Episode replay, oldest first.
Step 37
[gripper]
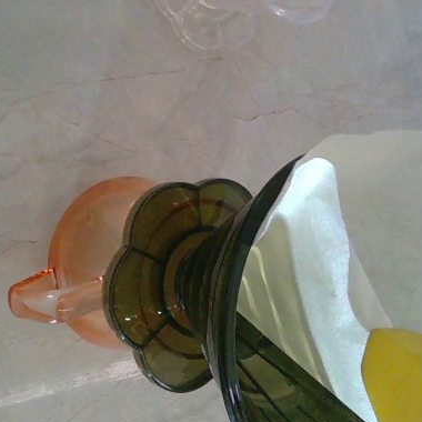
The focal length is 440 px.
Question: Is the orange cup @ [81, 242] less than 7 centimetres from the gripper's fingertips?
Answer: No.

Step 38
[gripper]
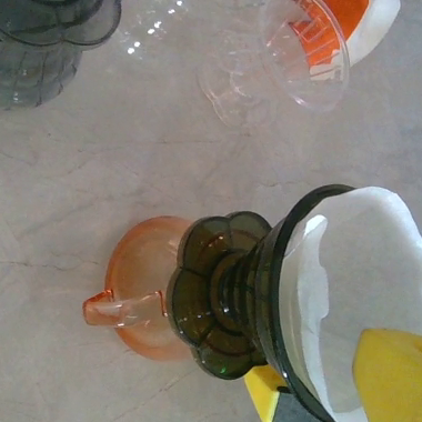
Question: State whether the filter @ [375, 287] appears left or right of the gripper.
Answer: Right.

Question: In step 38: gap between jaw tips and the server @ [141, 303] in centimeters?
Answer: 15.8 centimetres.

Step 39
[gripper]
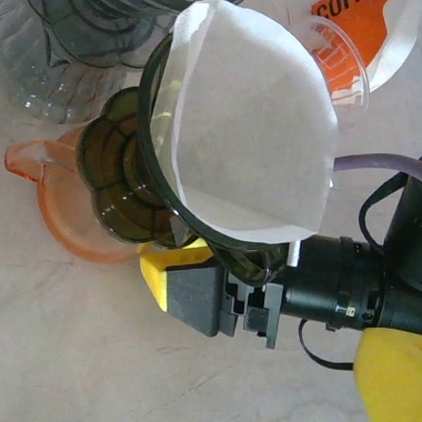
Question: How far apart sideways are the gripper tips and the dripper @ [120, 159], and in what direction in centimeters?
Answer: 1.5 centimetres to the left.

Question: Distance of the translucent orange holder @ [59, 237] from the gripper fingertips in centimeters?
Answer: 22.5 centimetres.

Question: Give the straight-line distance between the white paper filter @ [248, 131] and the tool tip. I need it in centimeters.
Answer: 13.3 centimetres.

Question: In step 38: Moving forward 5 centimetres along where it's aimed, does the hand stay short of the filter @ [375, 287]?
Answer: Yes.

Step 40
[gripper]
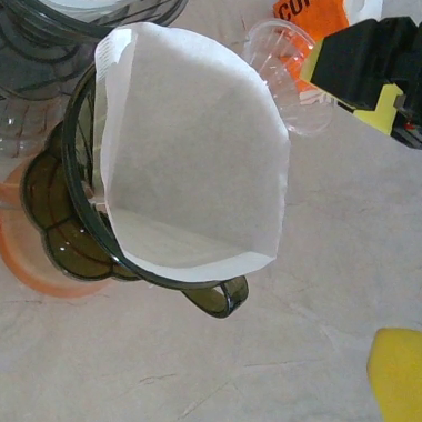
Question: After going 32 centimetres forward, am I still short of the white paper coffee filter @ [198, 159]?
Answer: No.

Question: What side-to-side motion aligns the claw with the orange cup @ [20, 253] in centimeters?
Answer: 8.3 centimetres to the left.

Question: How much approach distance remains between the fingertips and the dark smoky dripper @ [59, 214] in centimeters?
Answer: 12.9 centimetres.

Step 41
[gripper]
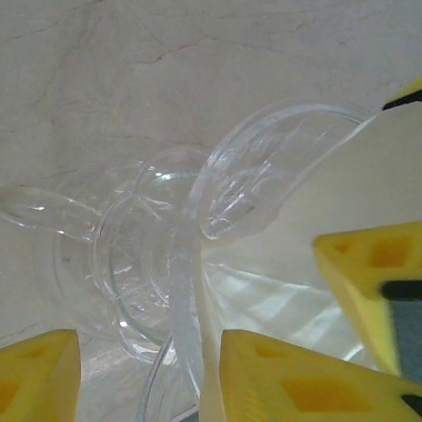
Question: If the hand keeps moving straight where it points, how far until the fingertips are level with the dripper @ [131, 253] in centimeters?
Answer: 16.8 centimetres.

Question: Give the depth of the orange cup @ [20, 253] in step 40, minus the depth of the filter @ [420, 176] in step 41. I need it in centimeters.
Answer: 16.2 centimetres.

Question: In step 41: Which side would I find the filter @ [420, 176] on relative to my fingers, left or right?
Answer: Right.

